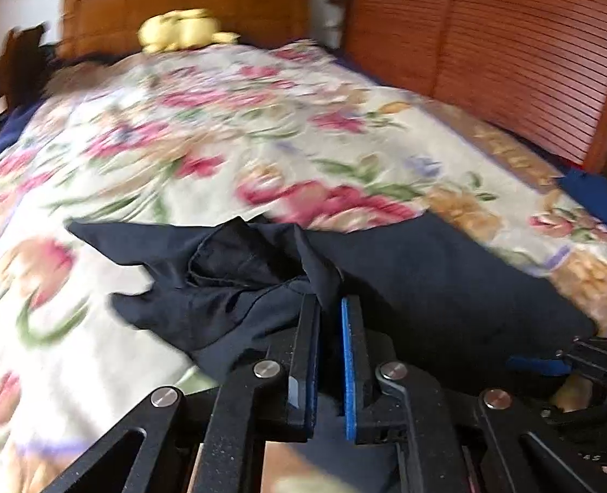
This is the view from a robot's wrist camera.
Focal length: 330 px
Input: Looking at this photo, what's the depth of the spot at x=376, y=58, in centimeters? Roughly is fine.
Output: about 129 cm
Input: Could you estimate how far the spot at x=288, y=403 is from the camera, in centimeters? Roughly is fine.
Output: about 8 cm
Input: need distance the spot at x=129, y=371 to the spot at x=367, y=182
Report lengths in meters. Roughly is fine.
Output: about 0.46 m
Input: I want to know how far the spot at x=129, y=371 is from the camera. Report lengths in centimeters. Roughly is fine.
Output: about 26 cm
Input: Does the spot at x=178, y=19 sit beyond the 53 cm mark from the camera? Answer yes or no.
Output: yes
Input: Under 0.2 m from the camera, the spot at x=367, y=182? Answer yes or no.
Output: no
